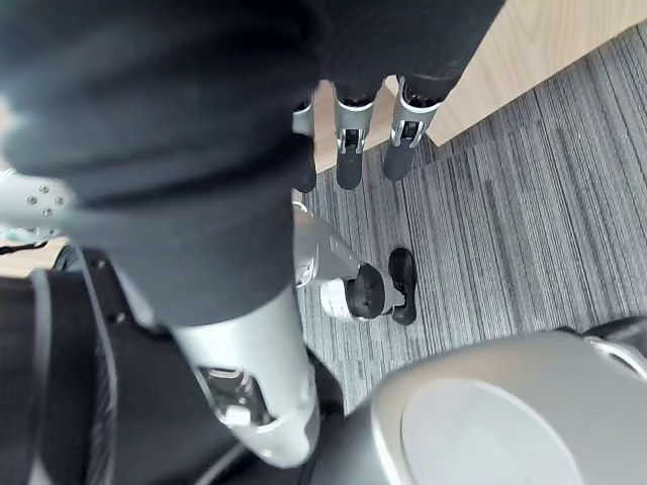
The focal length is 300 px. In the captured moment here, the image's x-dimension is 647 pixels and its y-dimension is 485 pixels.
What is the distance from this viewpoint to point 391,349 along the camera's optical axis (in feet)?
2.50

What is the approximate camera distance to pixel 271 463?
0.364 ft

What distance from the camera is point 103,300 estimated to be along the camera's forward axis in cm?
11.8

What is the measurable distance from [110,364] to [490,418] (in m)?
0.14

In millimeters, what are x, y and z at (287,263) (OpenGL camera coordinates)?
(-7, -2, -76)

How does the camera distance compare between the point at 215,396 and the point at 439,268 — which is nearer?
the point at 215,396

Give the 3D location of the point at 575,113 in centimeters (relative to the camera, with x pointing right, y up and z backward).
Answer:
(52.2, 28.2, -60.5)

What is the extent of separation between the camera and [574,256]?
56.9 centimetres

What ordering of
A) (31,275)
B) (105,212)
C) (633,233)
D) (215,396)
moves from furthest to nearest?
(633,233) → (31,275) → (215,396) → (105,212)

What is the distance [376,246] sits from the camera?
839 millimetres

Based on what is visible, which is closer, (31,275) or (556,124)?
(31,275)

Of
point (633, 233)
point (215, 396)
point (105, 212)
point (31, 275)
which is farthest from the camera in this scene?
point (633, 233)

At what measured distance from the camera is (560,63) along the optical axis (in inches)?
23.67

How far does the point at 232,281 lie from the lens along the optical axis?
0.208 ft

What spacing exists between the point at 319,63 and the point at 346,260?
0.43 m

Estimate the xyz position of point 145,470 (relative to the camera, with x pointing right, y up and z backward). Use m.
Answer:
(-0.058, -0.074, -0.103)

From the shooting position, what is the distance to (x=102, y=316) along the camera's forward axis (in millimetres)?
114

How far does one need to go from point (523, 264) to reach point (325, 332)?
529 mm

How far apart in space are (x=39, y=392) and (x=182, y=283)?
3.39 inches

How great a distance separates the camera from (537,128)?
2.111 ft

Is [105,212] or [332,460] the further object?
[332,460]

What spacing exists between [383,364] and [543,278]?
1.303ft
